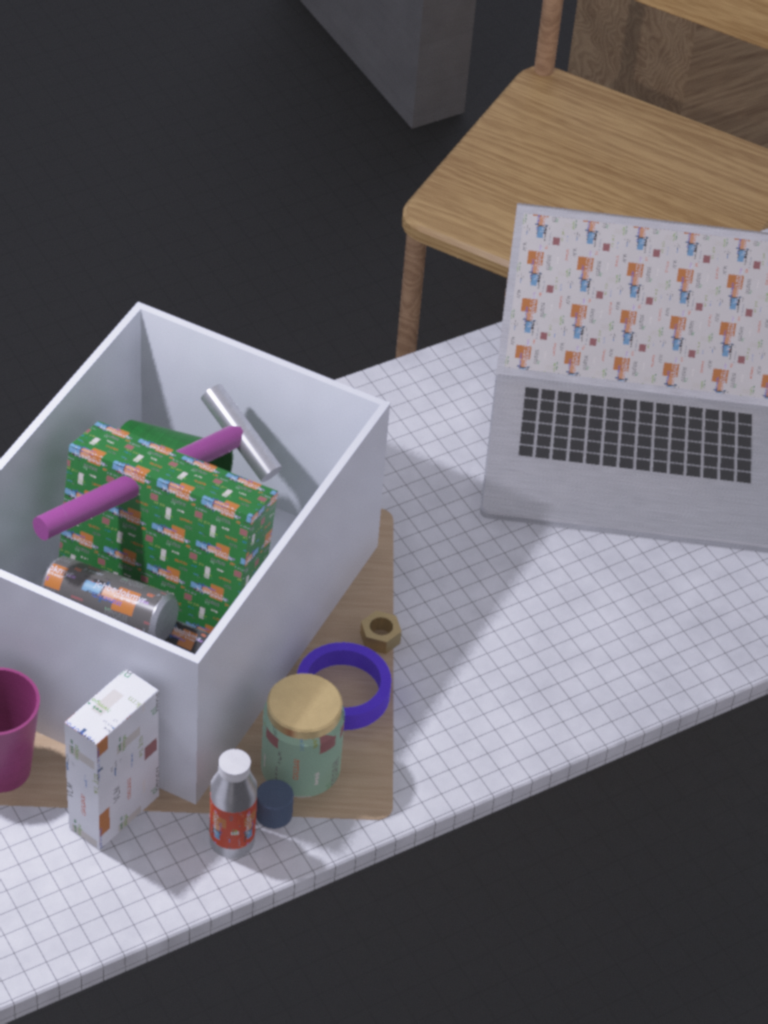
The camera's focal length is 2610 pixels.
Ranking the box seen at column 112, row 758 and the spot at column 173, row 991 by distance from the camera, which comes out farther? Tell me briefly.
Probably the spot at column 173, row 991.
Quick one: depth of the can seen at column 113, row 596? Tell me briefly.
Depth: 2.60 meters.
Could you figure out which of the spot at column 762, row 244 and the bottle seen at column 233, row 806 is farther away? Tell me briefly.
The spot at column 762, row 244 is the farther one.
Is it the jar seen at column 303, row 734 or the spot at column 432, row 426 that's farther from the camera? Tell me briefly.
I'd go with the spot at column 432, row 426.
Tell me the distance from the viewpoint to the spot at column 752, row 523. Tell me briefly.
About 2.89 meters.
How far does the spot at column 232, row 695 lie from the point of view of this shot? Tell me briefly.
It's 2.57 meters away.
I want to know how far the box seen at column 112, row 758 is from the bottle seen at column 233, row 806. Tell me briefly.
~0.13 meters
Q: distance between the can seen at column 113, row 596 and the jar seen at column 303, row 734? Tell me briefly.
roughly 0.24 meters
